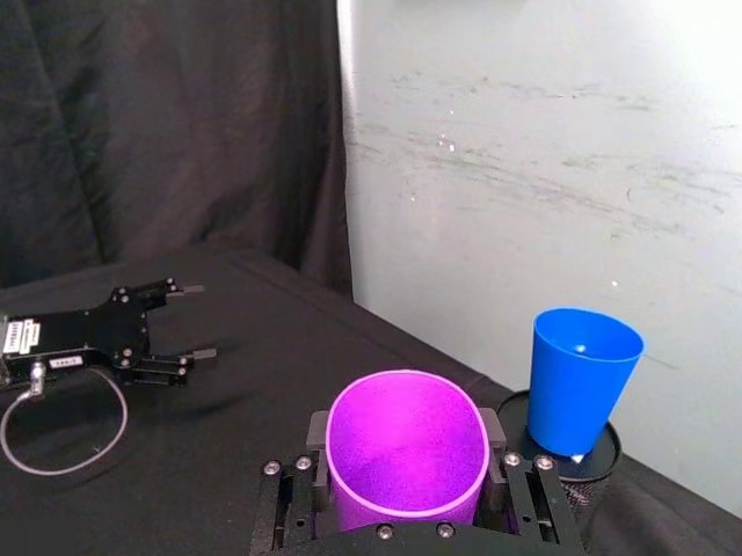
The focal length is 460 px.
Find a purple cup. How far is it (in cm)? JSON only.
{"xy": [405, 452], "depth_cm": 17.0}
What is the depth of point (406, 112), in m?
0.856
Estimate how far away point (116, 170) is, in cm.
75.6
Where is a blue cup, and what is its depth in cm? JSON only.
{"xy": [580, 380], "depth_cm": 26.2}
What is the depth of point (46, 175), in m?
0.701
